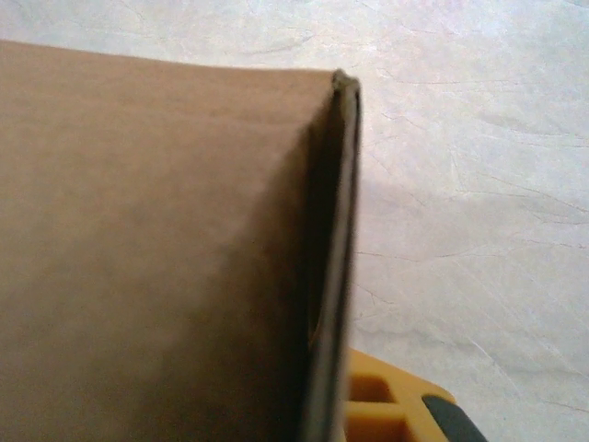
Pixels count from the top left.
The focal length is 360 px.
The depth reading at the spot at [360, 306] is 0.172 metres.
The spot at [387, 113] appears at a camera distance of 0.244 metres.
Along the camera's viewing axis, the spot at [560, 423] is 0.138 metres out.
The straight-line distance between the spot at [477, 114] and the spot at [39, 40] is 0.409 metres.
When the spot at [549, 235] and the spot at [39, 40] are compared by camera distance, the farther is the spot at [39, 40].
